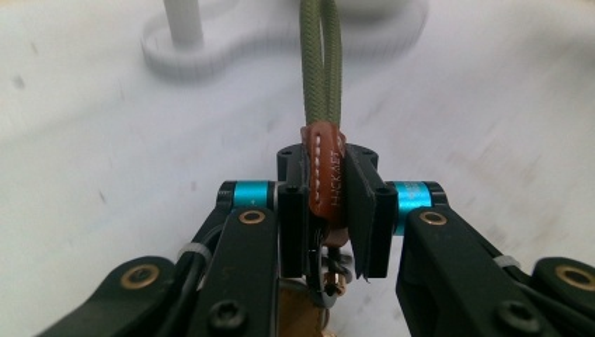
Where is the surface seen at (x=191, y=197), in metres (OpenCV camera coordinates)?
(-0.053, 0.014, 0.152)

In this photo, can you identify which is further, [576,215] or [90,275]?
[576,215]

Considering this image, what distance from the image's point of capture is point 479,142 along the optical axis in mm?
202

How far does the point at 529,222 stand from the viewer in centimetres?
17.0

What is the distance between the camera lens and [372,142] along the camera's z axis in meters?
0.189

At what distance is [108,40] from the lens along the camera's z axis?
21.3 cm

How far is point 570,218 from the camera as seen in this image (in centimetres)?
17.6

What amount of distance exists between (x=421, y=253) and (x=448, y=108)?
0.184 metres

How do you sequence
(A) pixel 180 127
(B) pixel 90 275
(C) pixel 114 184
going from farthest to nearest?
(A) pixel 180 127, (C) pixel 114 184, (B) pixel 90 275

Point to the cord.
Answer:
[322,63]

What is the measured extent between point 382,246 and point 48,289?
0.131 metres

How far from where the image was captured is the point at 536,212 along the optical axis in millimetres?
175

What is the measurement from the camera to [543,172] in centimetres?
19.4

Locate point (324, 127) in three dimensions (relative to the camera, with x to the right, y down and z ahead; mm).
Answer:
(9, -14, 105)

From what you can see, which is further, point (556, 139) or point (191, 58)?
point (556, 139)

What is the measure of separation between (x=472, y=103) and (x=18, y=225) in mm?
279

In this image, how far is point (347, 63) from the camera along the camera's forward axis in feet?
0.764
